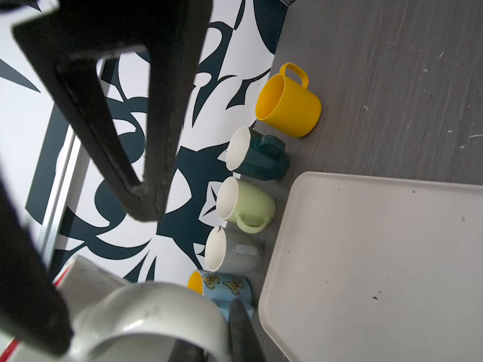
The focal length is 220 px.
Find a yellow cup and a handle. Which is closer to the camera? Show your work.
Yellow cup: at (289, 107), depth ≈ 38.3 cm
Handle: at (251, 229), depth ≈ 42.4 cm
Depths: 38.3 < 42.4
Closer: yellow cup
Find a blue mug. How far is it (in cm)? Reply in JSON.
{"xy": [222, 287], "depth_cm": 43.0}
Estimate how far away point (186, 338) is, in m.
0.068
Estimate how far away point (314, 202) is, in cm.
37.4
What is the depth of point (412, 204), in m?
0.257
